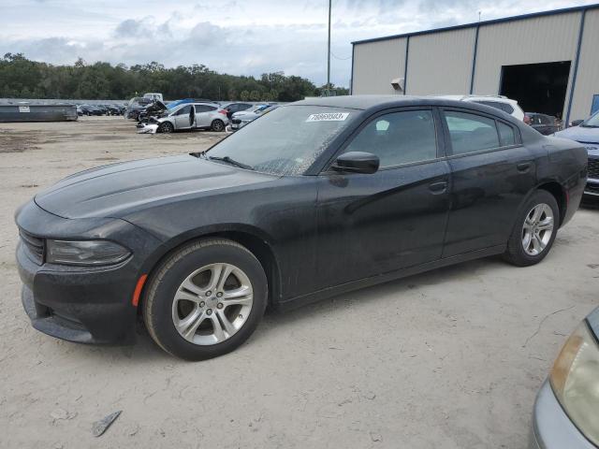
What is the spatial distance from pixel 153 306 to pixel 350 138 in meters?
1.68

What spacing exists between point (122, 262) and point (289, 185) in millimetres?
1095

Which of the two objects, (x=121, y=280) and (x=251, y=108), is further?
(x=251, y=108)

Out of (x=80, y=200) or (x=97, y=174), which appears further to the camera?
(x=97, y=174)

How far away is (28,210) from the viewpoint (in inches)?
115

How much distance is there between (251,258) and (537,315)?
2.18 m

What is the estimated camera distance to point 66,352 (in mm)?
2930

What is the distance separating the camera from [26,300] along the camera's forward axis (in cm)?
286

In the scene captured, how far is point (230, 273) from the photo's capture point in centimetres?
281

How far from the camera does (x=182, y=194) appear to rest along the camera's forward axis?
9.04 feet

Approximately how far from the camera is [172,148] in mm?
15852

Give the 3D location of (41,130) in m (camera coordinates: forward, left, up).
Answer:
(26.59, 14.49, 5.28)

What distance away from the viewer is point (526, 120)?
38.9ft

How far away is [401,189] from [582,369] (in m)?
1.98

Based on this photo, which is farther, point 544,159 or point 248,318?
point 544,159

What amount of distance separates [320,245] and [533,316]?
1700 mm

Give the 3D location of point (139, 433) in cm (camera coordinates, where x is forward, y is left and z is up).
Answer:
(225, 76, -99)

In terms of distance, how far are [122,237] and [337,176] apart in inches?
55.1

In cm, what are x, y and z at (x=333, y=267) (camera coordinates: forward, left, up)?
(316, -23, -29)

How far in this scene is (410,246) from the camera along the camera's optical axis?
350 cm

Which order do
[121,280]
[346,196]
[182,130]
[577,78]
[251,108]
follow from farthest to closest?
1. [251,108]
2. [182,130]
3. [577,78]
4. [346,196]
5. [121,280]

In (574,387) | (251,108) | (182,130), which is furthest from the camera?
(251,108)

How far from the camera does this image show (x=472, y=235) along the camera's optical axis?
387cm
